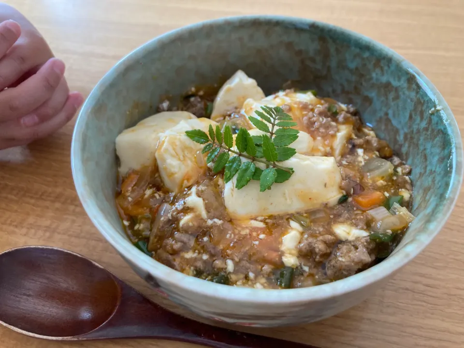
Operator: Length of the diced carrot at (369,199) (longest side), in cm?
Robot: 1.2 cm
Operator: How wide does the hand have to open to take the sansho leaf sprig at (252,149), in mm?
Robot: 27 mm
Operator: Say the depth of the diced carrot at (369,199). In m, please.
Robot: 0.220 m
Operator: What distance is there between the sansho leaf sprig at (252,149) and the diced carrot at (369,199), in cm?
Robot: 5.0 cm
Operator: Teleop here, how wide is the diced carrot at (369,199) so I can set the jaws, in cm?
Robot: 0.7 cm
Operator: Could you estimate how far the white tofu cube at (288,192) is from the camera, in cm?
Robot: 21.1 cm
